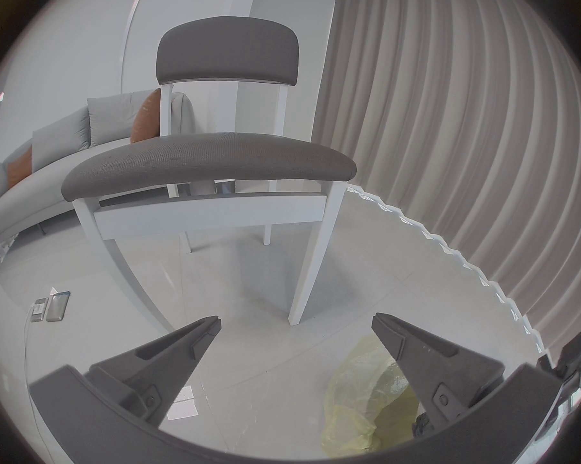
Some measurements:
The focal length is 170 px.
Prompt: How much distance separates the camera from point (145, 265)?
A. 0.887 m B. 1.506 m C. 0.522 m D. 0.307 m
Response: C

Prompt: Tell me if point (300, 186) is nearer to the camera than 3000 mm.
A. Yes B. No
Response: A

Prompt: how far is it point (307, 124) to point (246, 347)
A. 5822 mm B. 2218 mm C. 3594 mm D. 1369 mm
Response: B

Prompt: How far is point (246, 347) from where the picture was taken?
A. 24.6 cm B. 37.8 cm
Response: B

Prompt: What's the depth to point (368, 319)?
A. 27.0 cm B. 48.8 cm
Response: B

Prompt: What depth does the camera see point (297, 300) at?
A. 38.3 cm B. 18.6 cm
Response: A

